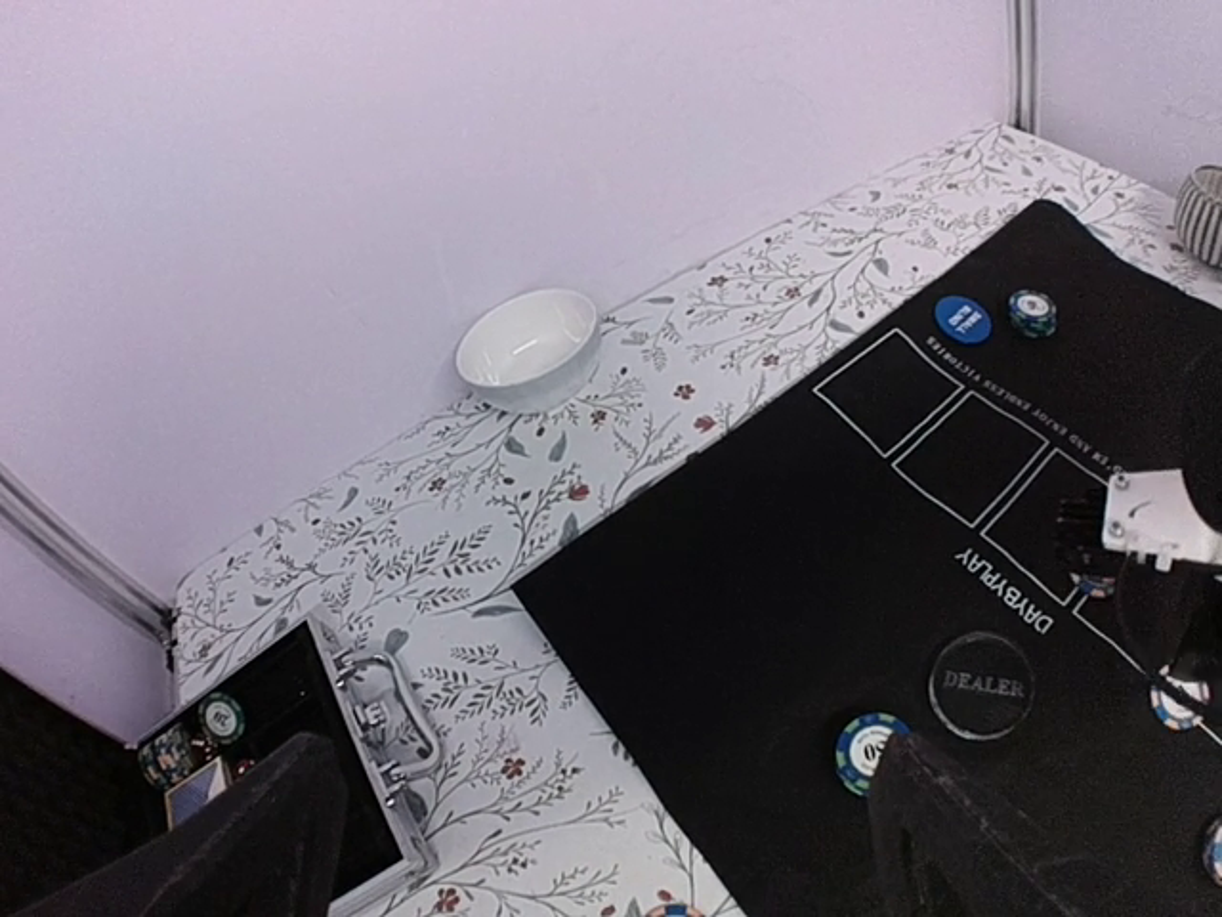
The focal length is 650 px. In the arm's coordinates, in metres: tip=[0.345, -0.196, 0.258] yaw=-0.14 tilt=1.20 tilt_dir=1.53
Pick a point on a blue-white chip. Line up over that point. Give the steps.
Blue-white chip: at (863, 740)
Spot straight below the gripper: (736, 880)
Gap right in the picture ≈ 0.071 m
Gap up in the picture ≈ 0.061 m
Picture right, in the arm's axes = (cos(yaw), sin(yaw)) = (cos(-0.14), sin(-0.14)) = (0.990, -0.140)
Picture up, in the arm's axes = (-sin(yaw), cos(yaw)) = (0.140, 0.990)
Move = gap right * picture right + gap up * picture up = 0.071 * (0.990, -0.140) + 0.061 * (0.140, 0.990) = (0.079, 0.050) m
New position = tip + move = (0.345, -0.196) + (0.079, 0.050) = (0.424, -0.146) m
Length of the move = sqrt(0.079^2 + 0.050^2) = 0.093 m
Already lined up (within 0.02 m)? 0.093 >= 0.02, so no
